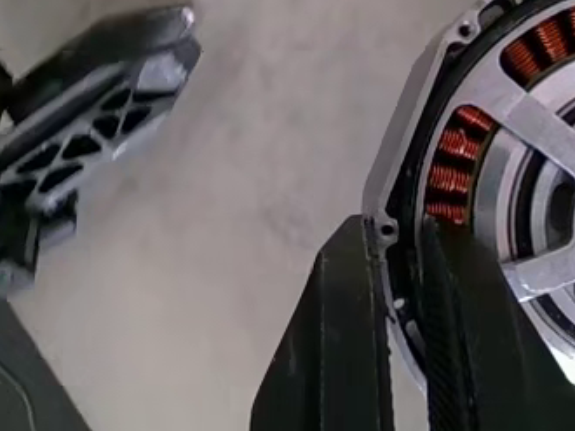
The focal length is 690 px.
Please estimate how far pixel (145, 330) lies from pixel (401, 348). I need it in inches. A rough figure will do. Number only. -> 6
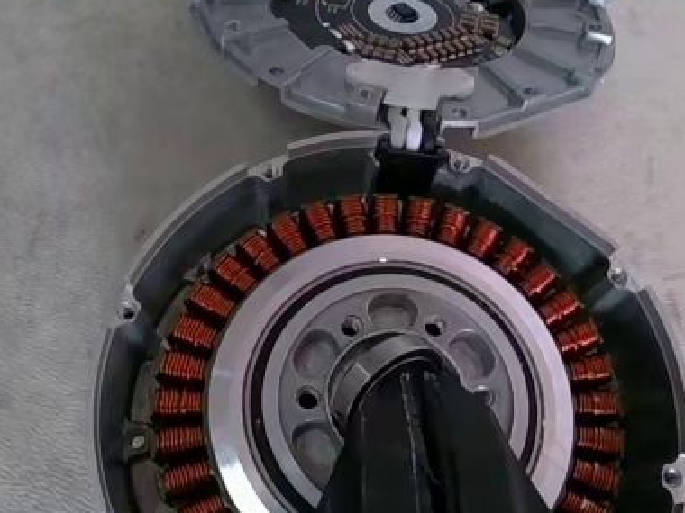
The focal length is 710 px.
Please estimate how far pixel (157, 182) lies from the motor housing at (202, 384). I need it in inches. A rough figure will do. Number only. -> 2
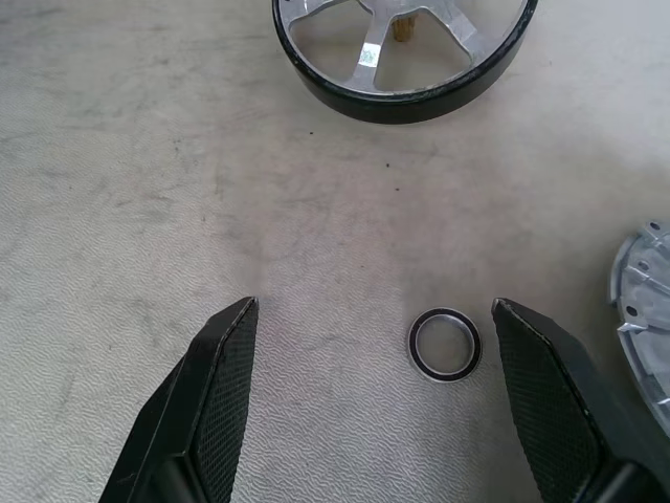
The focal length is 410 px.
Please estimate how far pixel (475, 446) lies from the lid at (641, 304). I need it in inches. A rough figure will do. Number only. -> 2
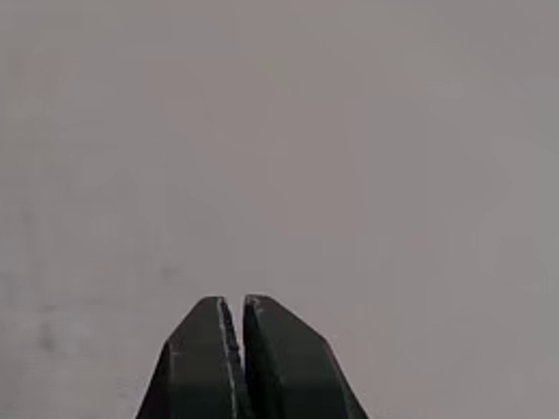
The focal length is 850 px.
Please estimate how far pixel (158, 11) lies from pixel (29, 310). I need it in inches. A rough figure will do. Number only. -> 4
